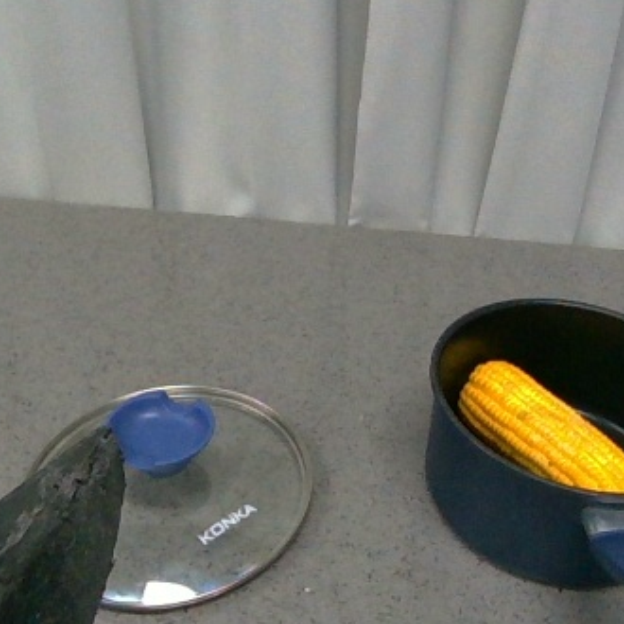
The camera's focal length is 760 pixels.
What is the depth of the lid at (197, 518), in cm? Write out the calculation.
Real size ≈ 12.4 cm
Edge pixels: (133, 393), (233, 587)
Size in the image = √((233 − 133)² + (587 − 393)²) = 218 px
Distance = focal length × real size / size in the image = 760 × 12.4 / 218 = 43.2 cm
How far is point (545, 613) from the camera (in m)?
0.40
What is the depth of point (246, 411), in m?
0.51
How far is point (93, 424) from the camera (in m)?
0.49
